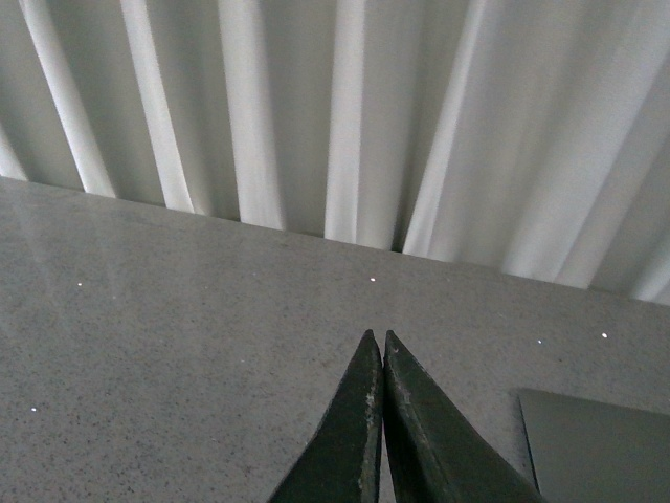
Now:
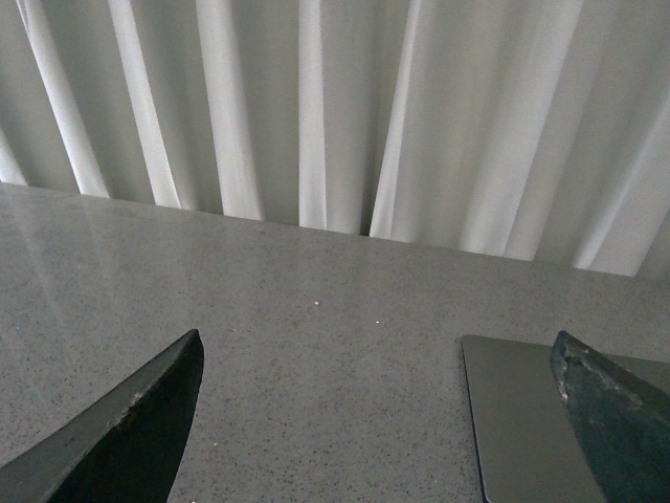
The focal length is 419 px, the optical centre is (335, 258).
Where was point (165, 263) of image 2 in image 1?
[177, 282]
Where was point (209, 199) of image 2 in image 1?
[226, 204]
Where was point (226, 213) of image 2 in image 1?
[244, 220]
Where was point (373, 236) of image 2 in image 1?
[407, 253]
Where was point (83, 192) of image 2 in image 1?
[87, 190]
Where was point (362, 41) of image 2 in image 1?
[411, 33]
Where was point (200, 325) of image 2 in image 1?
[216, 364]
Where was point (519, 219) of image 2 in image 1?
[578, 243]
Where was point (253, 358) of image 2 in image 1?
[278, 412]
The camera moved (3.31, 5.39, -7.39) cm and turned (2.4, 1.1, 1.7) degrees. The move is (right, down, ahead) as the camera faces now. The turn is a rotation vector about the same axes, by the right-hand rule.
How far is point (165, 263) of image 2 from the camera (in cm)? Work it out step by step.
Same point in image 1: (177, 282)
Lens distortion: small
With the camera's turn undone = (177, 282) rotated by (-2.4, -1.1, -1.7) degrees = (168, 305)
Parallax in y = 305 − 263 = 42 px
Pixels from centre = 305 − 258 = 47 px
Depth = (focal length × move down − pixels from centre × move ahead) ÷ parallax = (419 × 5.39 − 47 × (-7.39)) ÷ 42 = (2258.41 − (-347.33)) ÷ 42 = 2605.74 ÷ 42 = 62.0 cm
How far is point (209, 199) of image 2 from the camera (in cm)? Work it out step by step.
Same point in image 1: (226, 204)
Lens distortion: small
With the camera's turn undone = (226, 204) rotated by (-2.4, -1.1, -1.7) degrees = (217, 225)
Parallax in y = 225 − 199 = 26 px
Pixels from centre = 225 − 258 = -33 px
Depth = (focal length × move down − pixels from centre × move ahead) ÷ parallax = (419 × 5.39 − (-33) × (-7.39)) ÷ 26 = (2258.41 − 243.87) ÷ 26 = 2014.54 ÷ 26 = 77.5 cm
